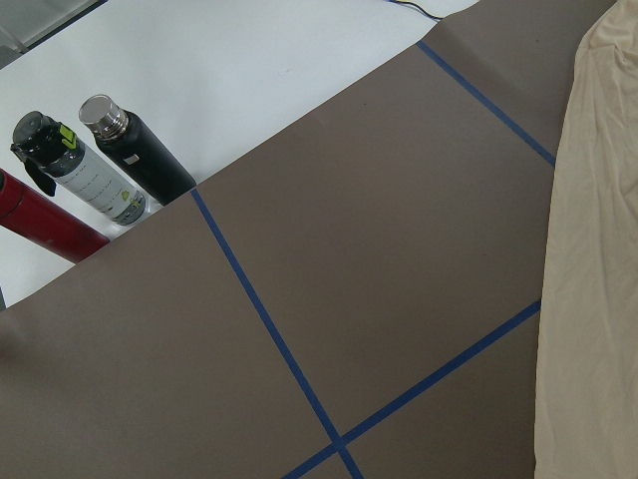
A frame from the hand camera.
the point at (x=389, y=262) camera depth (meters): 0.57
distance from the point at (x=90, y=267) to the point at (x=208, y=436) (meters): 0.30
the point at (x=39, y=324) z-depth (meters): 0.64
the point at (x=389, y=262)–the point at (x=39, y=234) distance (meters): 0.49
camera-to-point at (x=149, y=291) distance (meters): 0.62
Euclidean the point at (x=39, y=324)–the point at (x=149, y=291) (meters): 0.17
